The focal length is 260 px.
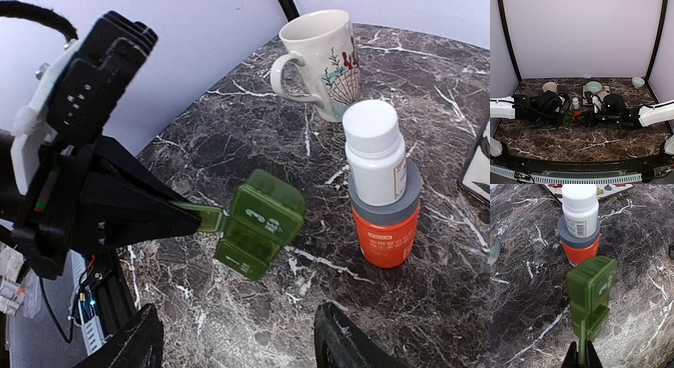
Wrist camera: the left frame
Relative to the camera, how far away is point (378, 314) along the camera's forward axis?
192 mm

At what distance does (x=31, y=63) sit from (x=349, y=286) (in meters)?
0.677

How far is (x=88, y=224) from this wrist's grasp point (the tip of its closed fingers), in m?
0.094

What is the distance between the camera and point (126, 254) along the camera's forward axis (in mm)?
398

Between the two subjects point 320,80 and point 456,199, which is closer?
point 456,199

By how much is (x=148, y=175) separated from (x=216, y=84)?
512 millimetres

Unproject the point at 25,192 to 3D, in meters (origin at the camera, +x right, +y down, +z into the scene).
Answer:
(-0.106, 0.004, 0.101)

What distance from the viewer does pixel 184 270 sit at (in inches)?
12.78

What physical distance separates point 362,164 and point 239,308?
20.9cm

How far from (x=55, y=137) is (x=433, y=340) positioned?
1.013 feet

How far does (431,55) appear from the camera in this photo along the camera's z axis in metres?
0.330

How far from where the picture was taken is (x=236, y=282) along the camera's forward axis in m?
0.282

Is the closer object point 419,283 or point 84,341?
point 419,283

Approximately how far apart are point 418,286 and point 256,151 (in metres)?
0.284

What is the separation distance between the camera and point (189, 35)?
56.7cm

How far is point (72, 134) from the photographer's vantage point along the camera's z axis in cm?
8.8

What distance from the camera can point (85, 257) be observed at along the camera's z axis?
438 mm

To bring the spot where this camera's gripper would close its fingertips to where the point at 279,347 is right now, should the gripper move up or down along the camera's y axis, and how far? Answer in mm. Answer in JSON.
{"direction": "down", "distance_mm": 103}

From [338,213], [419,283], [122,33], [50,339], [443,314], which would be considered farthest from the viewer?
[50,339]

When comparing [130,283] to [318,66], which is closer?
[318,66]

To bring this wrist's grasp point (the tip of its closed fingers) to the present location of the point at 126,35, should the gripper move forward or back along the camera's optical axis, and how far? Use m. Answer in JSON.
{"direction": "back", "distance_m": 0.018}

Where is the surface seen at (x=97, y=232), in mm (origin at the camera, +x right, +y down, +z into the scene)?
(-84, 29, 141)

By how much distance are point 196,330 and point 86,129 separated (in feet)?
0.845

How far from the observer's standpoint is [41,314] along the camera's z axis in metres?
0.417

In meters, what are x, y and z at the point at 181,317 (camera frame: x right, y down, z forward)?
(-0.067, 0.160, 0.284)

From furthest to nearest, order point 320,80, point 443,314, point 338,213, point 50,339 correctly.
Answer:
point 50,339
point 320,80
point 338,213
point 443,314

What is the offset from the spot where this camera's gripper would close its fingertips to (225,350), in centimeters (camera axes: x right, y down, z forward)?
(-1.3, 12.1, 14.4)
